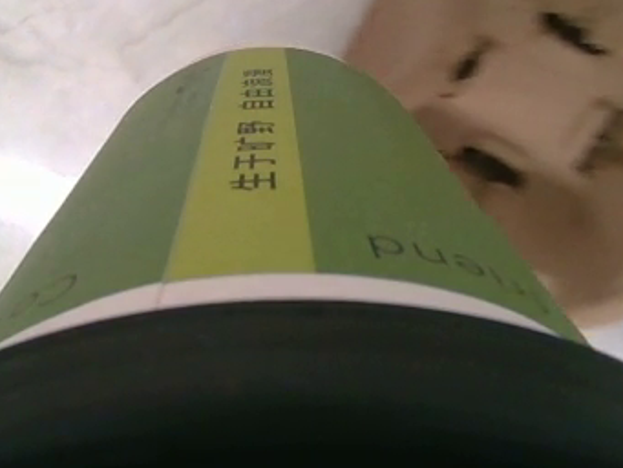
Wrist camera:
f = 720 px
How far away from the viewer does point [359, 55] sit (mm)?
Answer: 193 millimeters
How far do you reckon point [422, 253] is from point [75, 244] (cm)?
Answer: 3.5 centimeters
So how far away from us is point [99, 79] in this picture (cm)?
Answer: 29.1 centimeters
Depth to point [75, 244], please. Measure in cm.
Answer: 7.4 centimeters
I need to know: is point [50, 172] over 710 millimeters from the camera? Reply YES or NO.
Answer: NO
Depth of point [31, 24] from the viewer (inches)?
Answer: 11.1 inches
